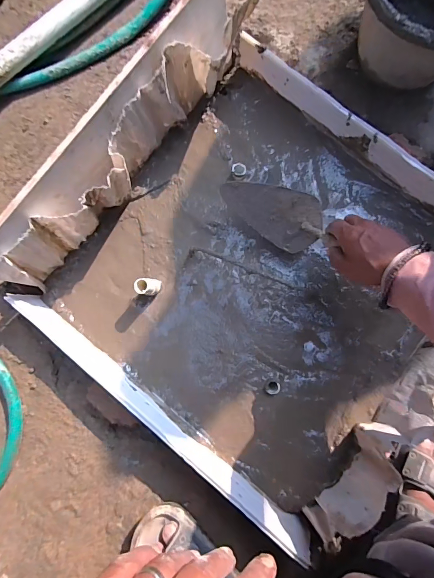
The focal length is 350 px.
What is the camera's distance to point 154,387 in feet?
1.808

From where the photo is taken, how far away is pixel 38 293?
1.926ft

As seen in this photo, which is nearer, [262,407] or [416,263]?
[416,263]

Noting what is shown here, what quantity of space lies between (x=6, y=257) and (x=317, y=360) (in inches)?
18.04

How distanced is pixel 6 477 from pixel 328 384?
1.661ft

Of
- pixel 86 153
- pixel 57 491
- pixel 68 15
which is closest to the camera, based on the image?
pixel 86 153

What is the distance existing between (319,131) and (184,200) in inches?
10.25

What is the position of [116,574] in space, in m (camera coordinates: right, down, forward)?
(-0.055, 0.160, 0.194)

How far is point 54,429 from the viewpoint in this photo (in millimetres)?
555

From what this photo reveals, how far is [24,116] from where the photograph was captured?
646mm

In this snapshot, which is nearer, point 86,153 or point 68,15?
point 86,153

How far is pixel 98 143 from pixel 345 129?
370mm

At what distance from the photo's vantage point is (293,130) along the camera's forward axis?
59.8 cm

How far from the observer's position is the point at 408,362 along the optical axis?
0.517m

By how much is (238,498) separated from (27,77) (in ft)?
2.438

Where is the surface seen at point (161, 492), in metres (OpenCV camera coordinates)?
(-0.082, 0.314, 0.531)

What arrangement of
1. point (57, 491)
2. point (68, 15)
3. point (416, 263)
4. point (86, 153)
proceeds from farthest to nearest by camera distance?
point (68, 15) > point (57, 491) > point (86, 153) > point (416, 263)

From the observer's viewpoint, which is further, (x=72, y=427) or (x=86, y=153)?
(x=72, y=427)

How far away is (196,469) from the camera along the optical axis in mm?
461

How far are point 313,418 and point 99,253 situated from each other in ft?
1.440

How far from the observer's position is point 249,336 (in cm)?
55.0

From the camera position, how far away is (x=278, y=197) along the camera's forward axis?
0.516 meters

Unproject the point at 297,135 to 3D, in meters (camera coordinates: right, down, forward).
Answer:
(0.143, -0.263, 0.596)
